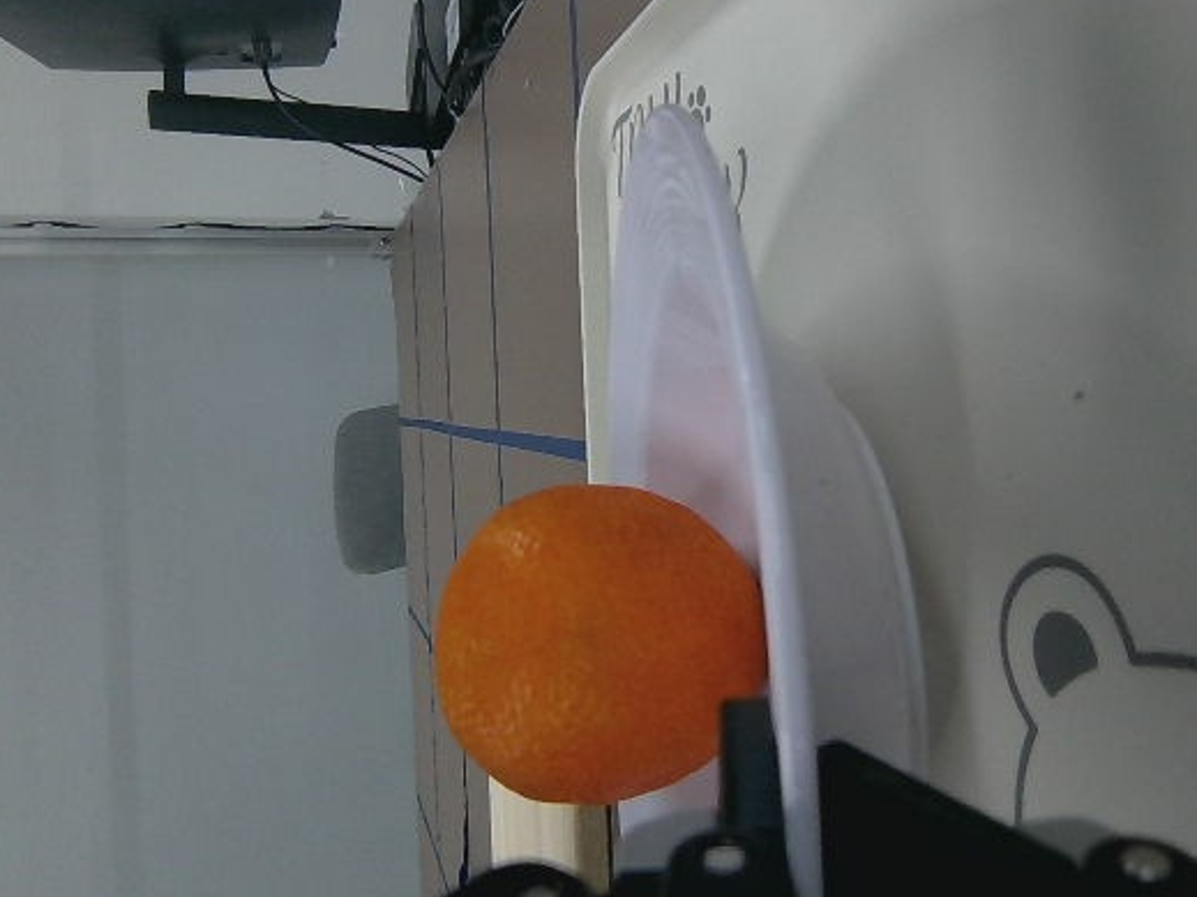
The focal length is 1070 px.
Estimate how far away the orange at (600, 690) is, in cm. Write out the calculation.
True size ~ 6.6 cm
Opposite edges: (600, 485), (600, 803)
Size in the image = 803 - 485 = 318 px
Depth = focal length * true size / size in the image = 1070 * 6.6 / 318 = 22.2 cm
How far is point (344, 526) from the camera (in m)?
2.040
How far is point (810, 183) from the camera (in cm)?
27.0
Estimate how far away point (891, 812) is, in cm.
12.2
